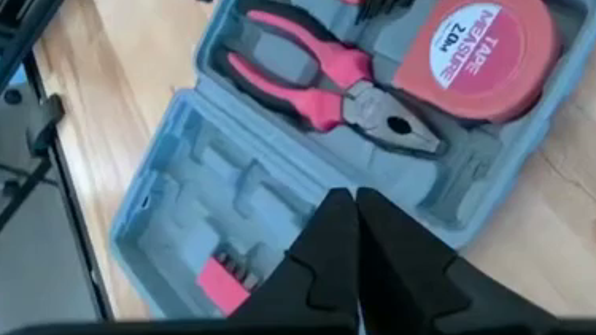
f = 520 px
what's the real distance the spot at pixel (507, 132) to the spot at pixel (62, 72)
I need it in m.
Approximately 0.40 metres.
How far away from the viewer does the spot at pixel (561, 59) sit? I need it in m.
I'd estimate 0.19 metres.
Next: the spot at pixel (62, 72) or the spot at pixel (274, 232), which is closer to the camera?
The spot at pixel (274, 232) is in front.
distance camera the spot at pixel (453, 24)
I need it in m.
Its depth is about 0.22 metres.
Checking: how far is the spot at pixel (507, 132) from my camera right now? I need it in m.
I'd estimate 0.21 metres.
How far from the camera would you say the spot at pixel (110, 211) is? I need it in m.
That's 0.39 metres.
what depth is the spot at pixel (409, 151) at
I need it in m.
That's 0.23 metres.
